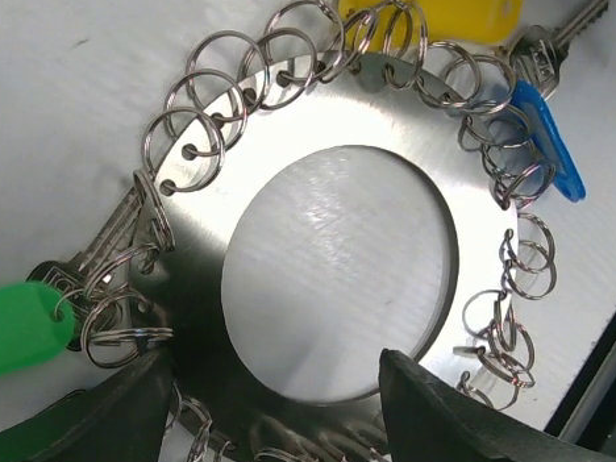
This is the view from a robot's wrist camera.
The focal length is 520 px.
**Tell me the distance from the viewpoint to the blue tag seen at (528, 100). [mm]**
165

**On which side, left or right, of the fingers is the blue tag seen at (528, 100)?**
right

